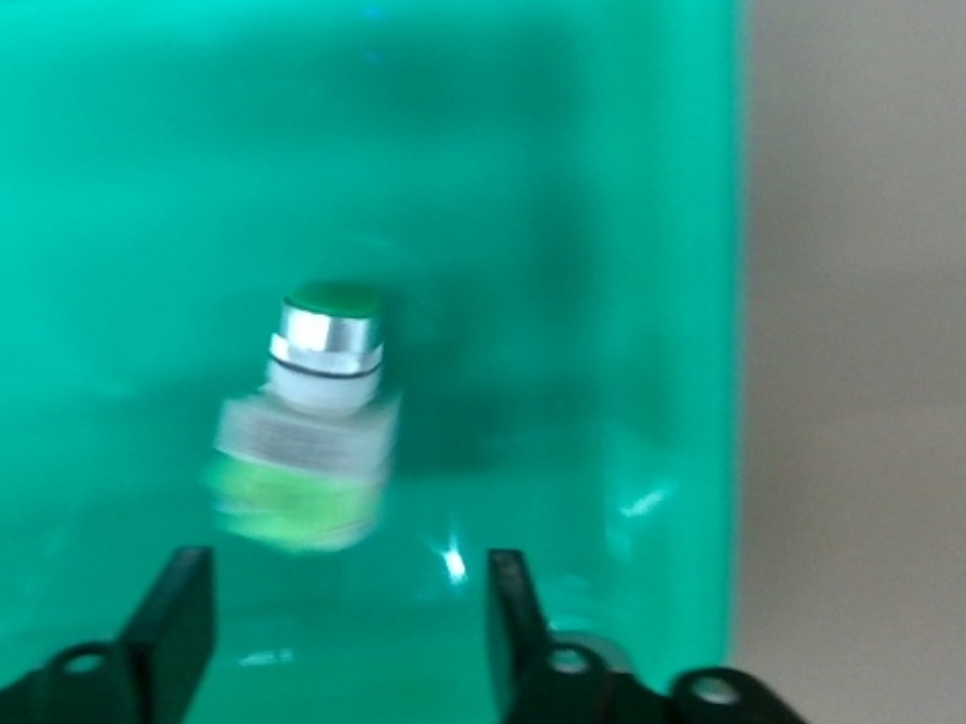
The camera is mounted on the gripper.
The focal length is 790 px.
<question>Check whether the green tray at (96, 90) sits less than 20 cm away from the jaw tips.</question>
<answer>Yes</answer>
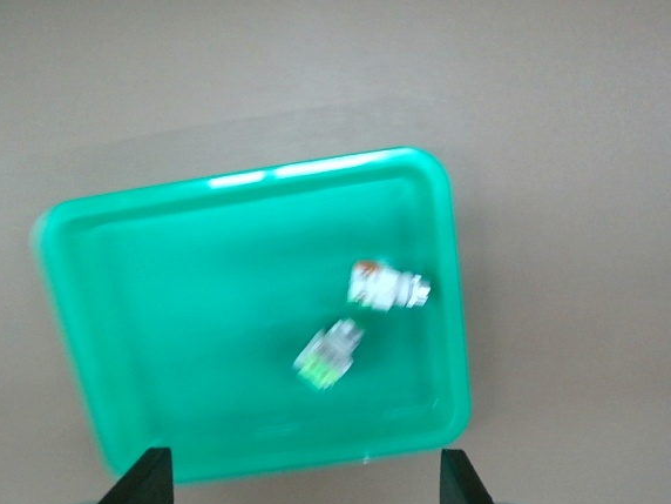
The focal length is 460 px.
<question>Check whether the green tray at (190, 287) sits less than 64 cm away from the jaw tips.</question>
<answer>Yes</answer>
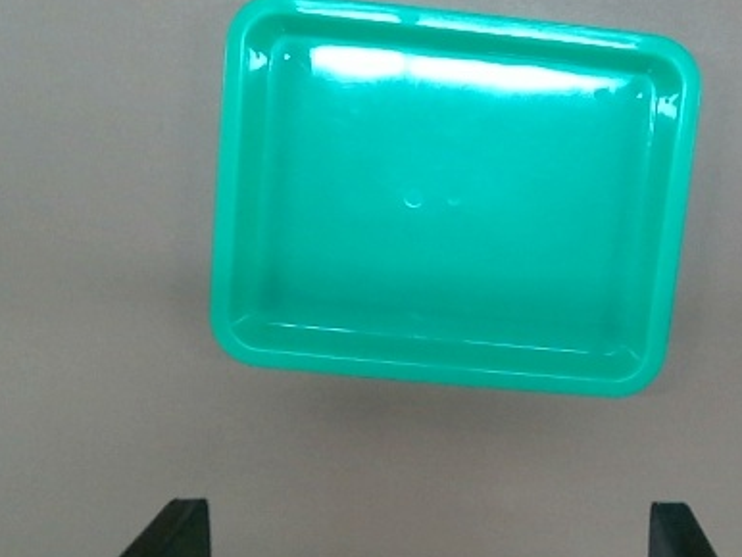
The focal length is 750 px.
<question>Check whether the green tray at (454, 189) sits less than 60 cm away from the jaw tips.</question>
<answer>Yes</answer>
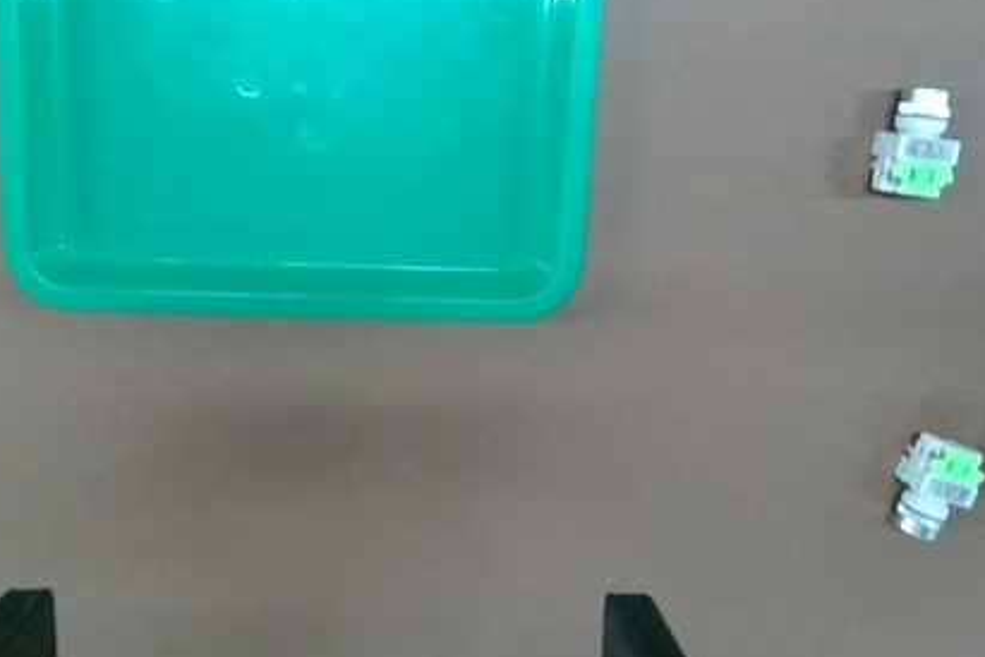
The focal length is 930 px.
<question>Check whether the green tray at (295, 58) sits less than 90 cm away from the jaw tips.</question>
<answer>Yes</answer>
